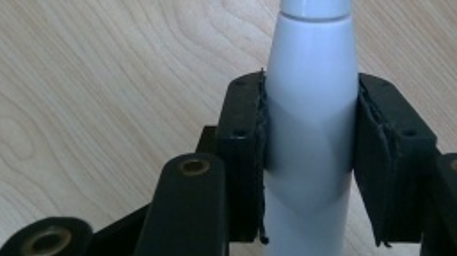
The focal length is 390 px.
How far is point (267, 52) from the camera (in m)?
0.197
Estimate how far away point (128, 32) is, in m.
0.195
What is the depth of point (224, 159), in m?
0.076
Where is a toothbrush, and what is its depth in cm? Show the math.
Position in the image: (310, 80)
Endpoints: (267, 79), (356, 80)
Apparent size = sqrt((356 - 267)^2 + (80 - 79)^2) = 89 px
True size: about 2.1 cm
Depth = focal length * true size / apparent size = 390 * 2.1 / 89 = 9.2 cm
